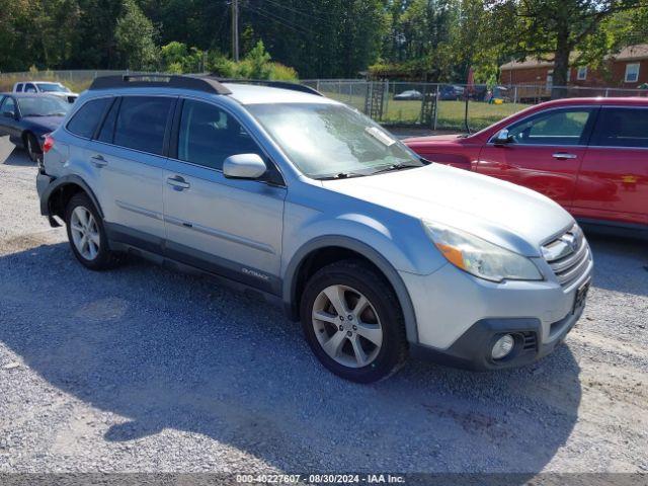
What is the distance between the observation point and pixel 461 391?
3480 millimetres

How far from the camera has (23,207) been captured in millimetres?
7965

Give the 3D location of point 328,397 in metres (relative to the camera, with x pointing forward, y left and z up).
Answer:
(3.35, -0.03, -0.92)

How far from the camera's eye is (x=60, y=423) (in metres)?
3.06

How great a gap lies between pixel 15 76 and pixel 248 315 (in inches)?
1657

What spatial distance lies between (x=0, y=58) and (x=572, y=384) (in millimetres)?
56858

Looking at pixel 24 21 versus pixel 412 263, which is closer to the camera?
pixel 412 263

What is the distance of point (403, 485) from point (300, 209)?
1.72 m

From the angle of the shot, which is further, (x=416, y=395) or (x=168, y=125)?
(x=168, y=125)

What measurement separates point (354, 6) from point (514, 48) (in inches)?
1920

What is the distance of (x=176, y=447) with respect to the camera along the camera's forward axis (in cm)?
288

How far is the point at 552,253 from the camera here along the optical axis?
129 inches

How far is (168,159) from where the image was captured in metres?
4.39

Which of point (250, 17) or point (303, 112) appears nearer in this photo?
point (303, 112)

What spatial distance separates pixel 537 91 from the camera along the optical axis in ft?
68.8

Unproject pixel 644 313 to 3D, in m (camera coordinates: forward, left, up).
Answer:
(4.66, -2.67, -0.59)

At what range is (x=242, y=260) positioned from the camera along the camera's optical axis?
3957 mm

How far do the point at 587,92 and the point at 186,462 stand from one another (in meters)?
21.3

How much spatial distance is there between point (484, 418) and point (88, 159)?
3979 millimetres

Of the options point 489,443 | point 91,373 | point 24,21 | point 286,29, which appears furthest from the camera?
point 286,29

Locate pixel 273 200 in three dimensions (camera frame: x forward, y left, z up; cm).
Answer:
(370, 33, 28)

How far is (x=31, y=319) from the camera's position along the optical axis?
4.32 m

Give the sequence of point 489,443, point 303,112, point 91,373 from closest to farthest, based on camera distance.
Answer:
1. point 489,443
2. point 91,373
3. point 303,112
